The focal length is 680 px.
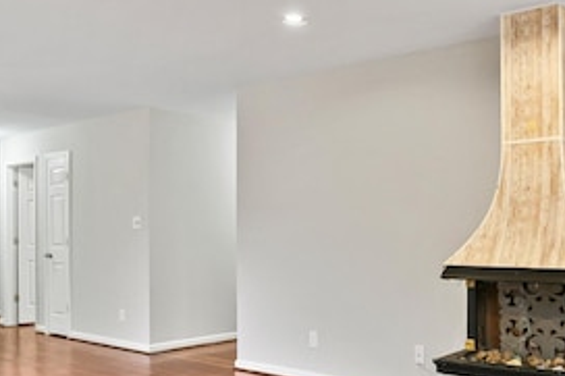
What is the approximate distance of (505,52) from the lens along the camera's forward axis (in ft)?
12.6

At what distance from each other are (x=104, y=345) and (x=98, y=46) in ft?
11.9

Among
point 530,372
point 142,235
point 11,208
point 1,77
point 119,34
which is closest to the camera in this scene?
point 530,372

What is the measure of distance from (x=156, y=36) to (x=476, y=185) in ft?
7.37

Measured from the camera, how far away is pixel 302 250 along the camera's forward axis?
17.6 feet

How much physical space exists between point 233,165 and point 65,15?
367 cm

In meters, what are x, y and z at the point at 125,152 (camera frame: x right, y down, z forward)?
(-1.54, -0.34, 7.21)

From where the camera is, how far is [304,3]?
3.78m

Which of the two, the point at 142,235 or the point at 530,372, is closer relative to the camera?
the point at 530,372

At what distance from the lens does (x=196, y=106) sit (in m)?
6.87

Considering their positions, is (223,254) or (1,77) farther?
(223,254)

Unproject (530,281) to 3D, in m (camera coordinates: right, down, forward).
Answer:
(1.34, 0.50, 3.47)

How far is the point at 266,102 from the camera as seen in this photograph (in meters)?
5.73

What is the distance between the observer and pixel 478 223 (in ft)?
13.9

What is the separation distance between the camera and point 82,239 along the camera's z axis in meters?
7.73

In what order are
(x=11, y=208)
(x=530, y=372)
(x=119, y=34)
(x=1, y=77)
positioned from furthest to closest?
(x=11, y=208) > (x=1, y=77) > (x=119, y=34) > (x=530, y=372)

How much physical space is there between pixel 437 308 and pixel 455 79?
1.53 metres

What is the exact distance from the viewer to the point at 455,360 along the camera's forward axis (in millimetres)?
3746

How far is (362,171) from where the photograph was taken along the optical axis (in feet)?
16.3

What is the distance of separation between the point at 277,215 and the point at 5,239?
4995 millimetres

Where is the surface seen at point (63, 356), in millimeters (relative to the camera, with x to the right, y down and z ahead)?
(-2050, 1621, 6722)

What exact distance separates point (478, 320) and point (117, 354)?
407 cm
